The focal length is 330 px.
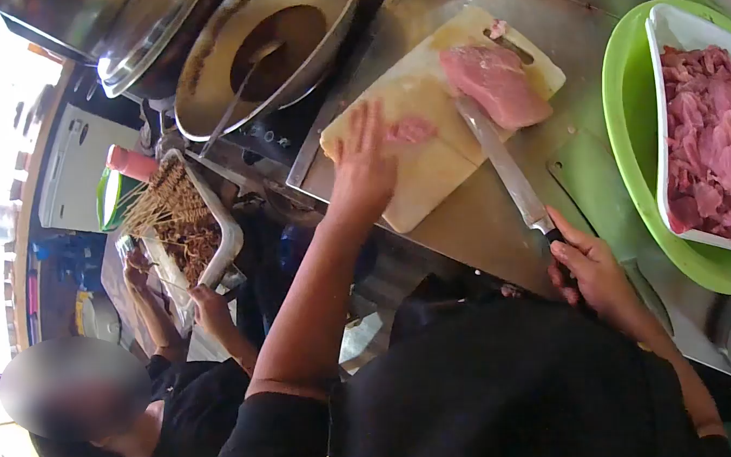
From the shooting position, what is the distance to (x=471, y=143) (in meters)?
0.403

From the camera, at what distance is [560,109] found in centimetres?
38.8

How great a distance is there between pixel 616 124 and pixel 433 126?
0.236 meters

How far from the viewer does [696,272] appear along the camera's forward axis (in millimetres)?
199

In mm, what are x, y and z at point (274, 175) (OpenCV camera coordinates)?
(-201, -114, 706)

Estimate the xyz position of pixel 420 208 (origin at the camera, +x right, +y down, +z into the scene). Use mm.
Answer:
(71, -26, 421)

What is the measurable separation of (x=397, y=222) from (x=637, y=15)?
16.49 inches

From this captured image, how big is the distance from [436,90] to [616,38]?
25.1 centimetres

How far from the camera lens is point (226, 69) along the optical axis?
619 mm

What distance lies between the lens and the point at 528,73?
377 millimetres

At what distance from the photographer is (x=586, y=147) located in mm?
383

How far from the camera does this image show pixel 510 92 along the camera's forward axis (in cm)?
36.9

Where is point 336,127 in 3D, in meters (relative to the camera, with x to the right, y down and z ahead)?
(-0.041, -0.137, 0.441)

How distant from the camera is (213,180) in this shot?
2.569 feet

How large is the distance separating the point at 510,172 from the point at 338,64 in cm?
39.3

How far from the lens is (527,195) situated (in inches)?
13.62
